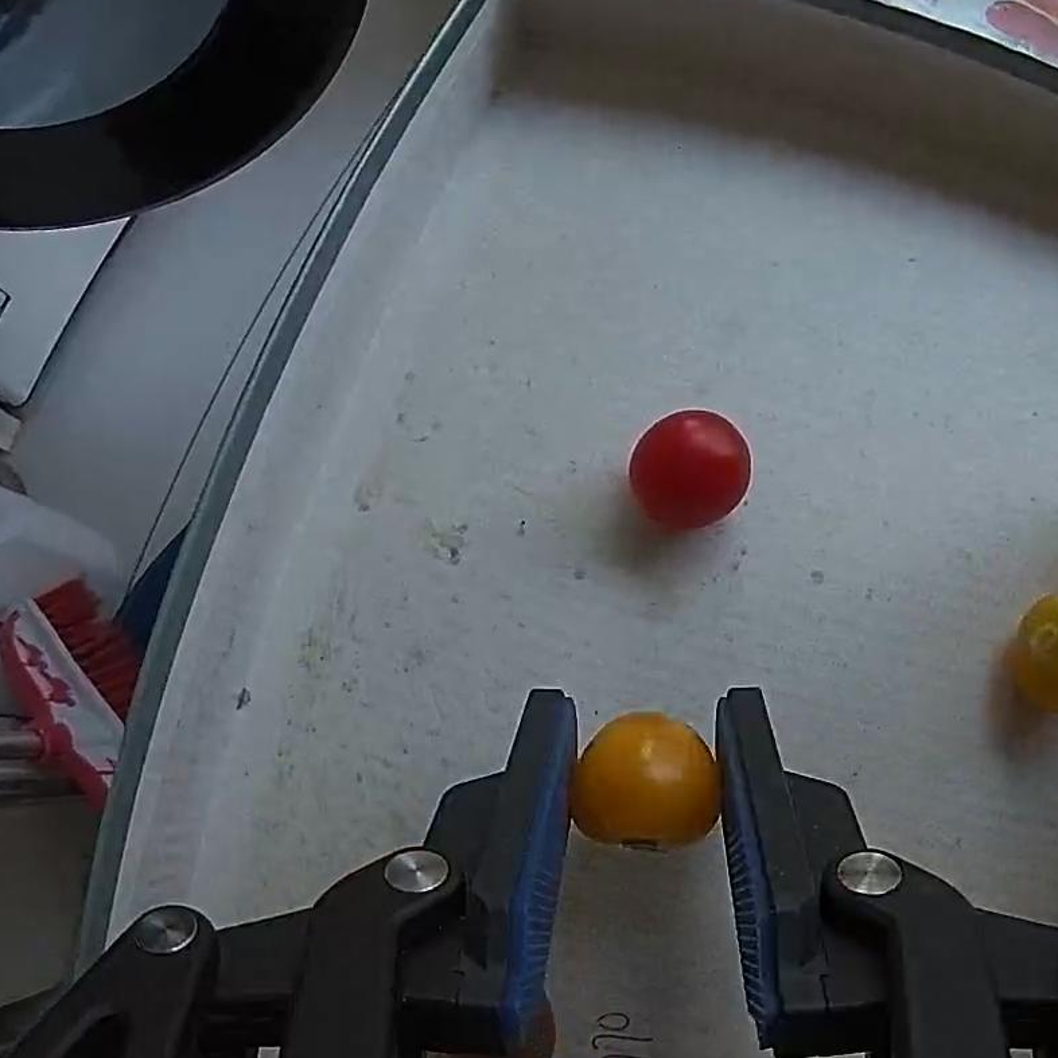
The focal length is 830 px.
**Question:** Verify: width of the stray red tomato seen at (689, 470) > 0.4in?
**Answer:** yes

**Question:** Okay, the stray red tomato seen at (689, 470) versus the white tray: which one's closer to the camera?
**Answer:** the stray red tomato

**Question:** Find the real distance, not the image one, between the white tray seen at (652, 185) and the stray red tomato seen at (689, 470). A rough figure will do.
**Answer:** 3in

